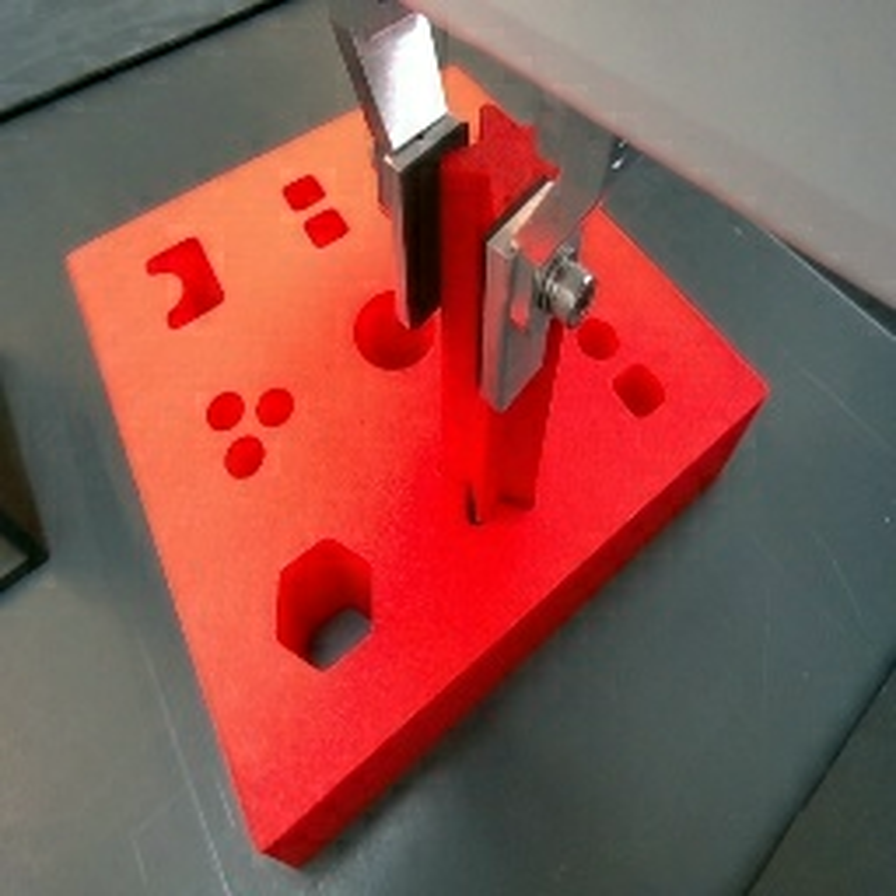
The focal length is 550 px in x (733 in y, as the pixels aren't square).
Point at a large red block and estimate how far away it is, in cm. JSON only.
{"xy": [456, 666], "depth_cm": 17.4}
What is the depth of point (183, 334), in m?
0.23
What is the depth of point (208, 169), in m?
0.36
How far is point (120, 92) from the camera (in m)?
0.40
